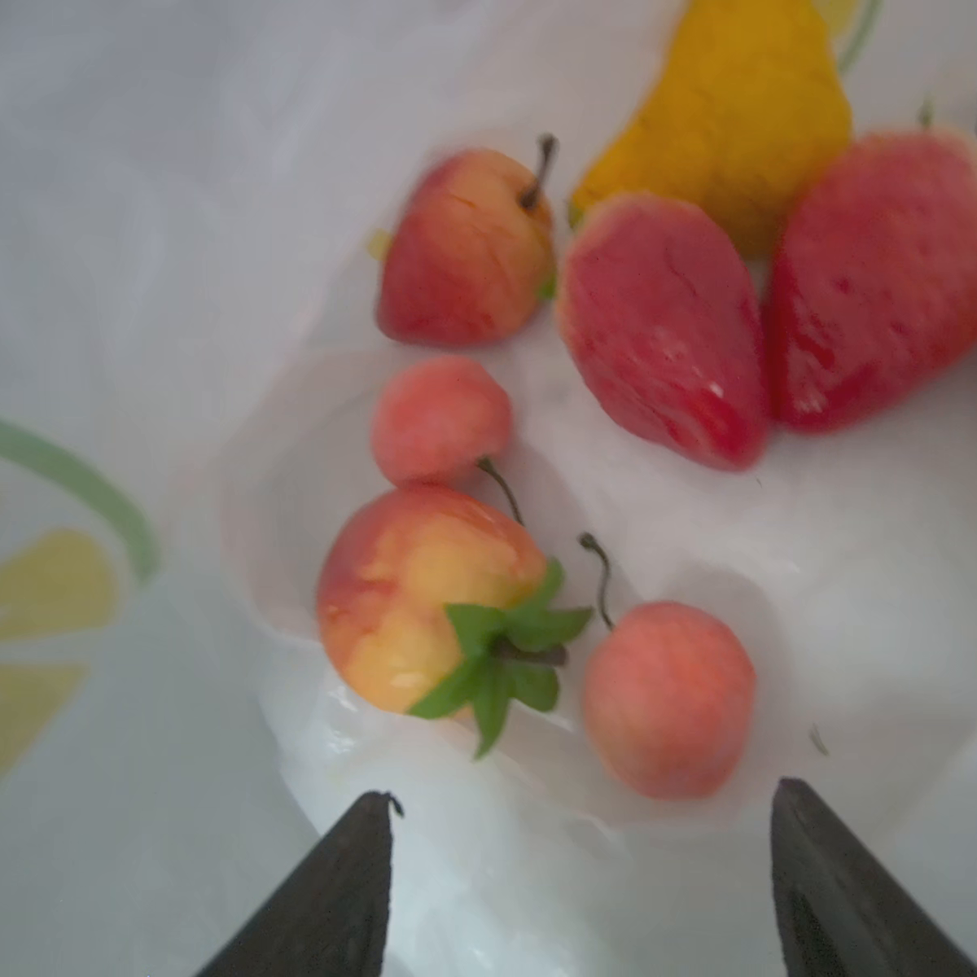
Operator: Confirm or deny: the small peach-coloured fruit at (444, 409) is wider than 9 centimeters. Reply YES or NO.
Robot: NO.
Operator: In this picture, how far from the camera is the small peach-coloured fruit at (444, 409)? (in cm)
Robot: Its depth is about 16.5 centimeters.
